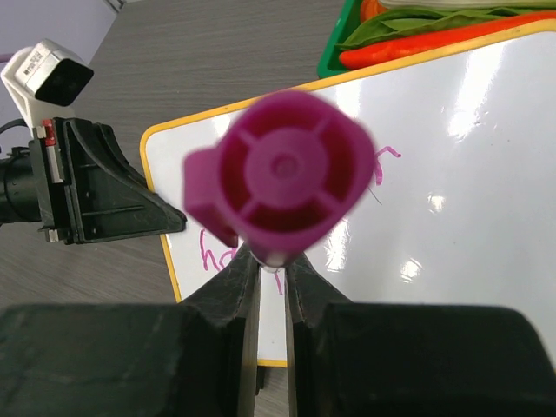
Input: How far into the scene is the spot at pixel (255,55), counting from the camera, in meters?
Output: 0.474m.
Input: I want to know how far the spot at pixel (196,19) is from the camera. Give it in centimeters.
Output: 56.8cm.
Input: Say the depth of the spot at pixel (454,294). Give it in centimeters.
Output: 21.5cm.
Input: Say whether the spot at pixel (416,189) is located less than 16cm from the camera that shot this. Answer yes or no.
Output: No.
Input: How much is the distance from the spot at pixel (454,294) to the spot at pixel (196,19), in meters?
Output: 0.572m.
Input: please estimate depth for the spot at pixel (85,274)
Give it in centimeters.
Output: 44.3cm.
